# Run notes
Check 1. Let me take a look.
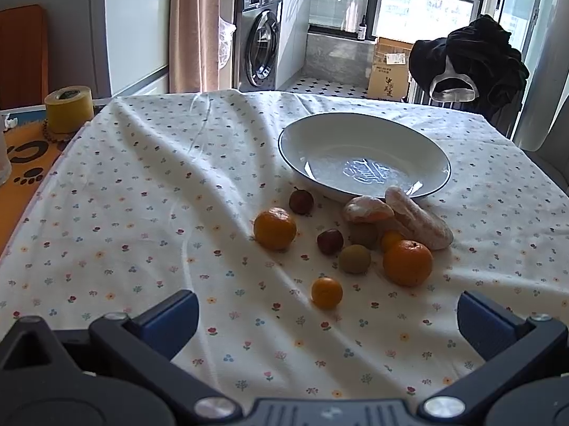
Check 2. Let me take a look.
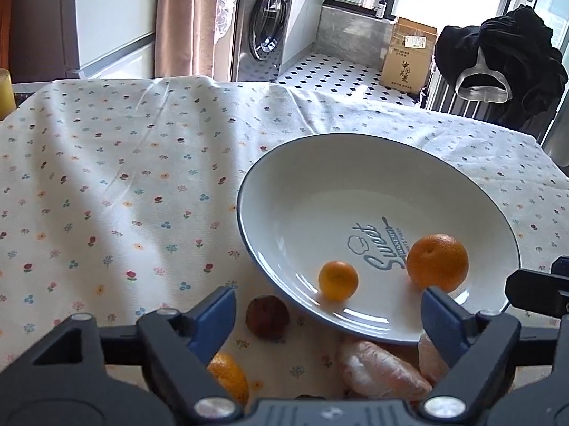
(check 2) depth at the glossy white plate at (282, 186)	29.8 cm
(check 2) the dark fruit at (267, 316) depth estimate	21.6 cm
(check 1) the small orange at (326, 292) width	2.6 cm
